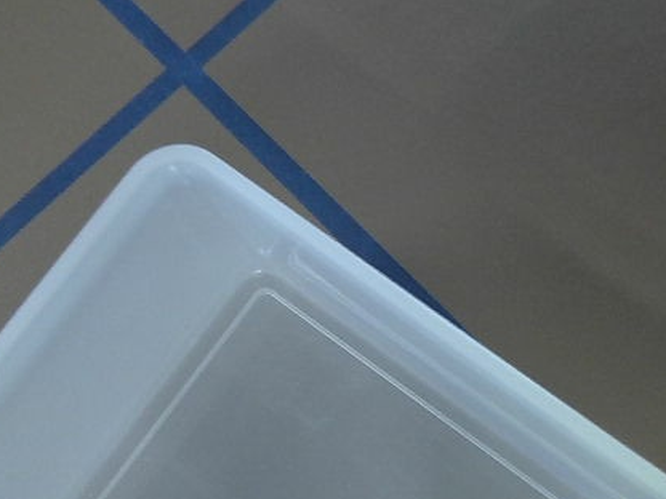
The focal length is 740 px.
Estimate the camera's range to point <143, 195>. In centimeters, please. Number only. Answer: 18.5
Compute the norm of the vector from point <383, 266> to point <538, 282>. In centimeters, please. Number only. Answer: 5.7
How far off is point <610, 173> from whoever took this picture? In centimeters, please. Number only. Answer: 27.4
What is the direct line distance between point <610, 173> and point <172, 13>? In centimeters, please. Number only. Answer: 18.3
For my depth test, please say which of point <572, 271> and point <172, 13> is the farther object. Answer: point <172, 13>
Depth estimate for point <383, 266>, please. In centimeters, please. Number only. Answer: 27.5
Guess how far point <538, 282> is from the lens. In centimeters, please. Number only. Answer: 26.7
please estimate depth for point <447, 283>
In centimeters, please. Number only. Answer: 27.1
